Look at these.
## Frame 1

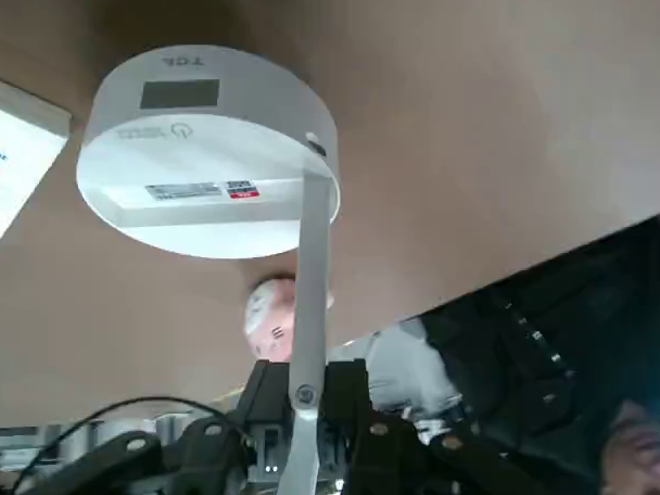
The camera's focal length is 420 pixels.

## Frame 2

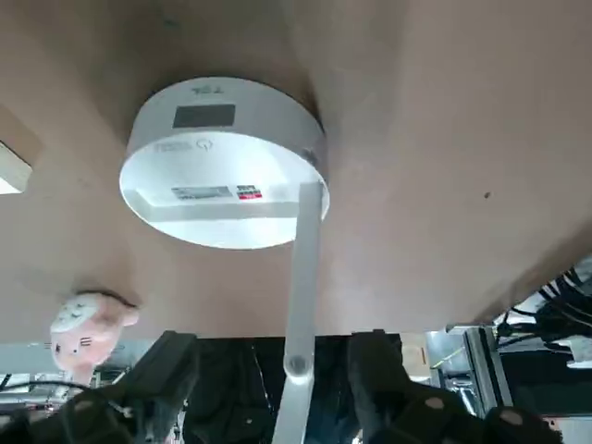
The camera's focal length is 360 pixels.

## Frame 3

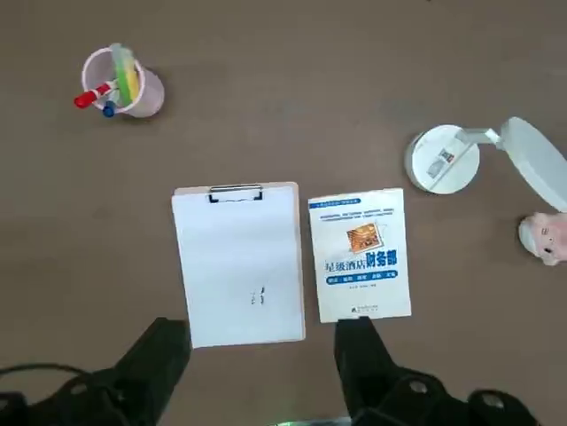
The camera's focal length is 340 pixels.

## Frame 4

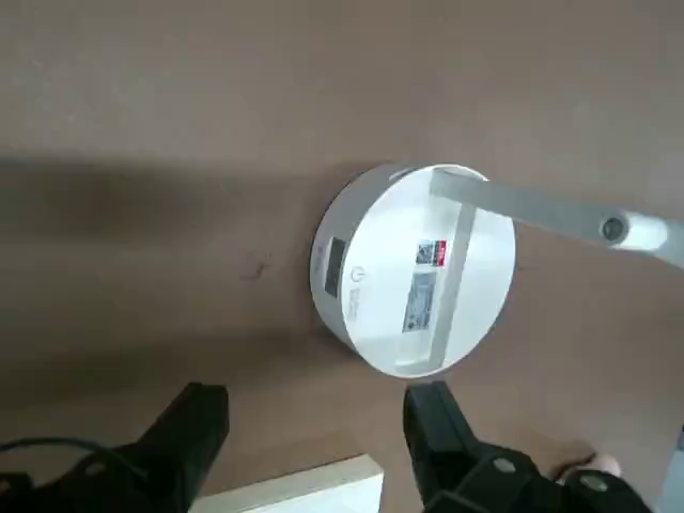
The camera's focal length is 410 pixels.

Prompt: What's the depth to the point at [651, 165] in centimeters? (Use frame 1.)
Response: 37.3

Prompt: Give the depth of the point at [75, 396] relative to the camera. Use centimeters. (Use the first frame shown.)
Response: 68.7

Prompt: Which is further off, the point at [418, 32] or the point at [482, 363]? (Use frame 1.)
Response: point at [482, 363]

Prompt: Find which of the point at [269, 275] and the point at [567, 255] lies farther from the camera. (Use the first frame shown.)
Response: point at [567, 255]

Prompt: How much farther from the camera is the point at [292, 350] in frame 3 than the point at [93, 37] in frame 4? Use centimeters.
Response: 51.8

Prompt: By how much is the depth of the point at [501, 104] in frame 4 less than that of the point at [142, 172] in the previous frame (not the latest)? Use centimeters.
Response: 35.3

